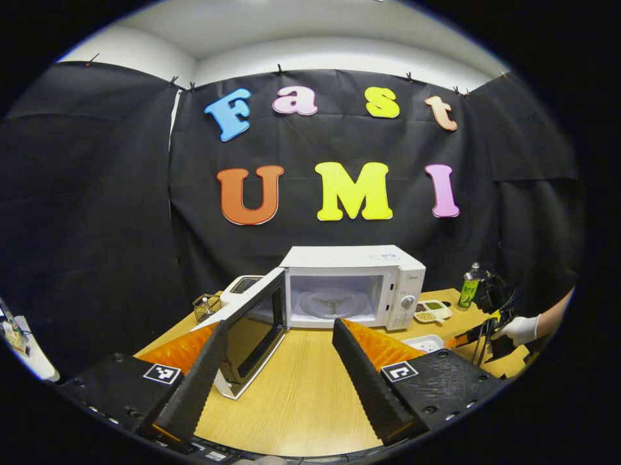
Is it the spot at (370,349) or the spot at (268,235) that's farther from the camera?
the spot at (268,235)

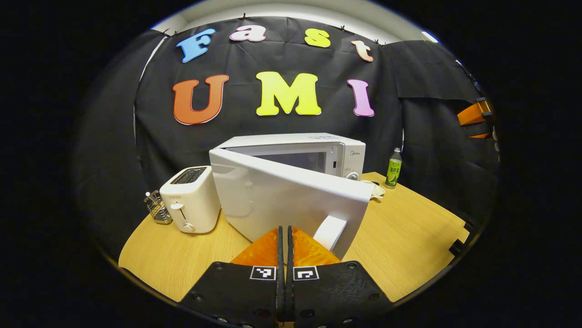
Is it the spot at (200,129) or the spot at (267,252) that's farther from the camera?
the spot at (200,129)

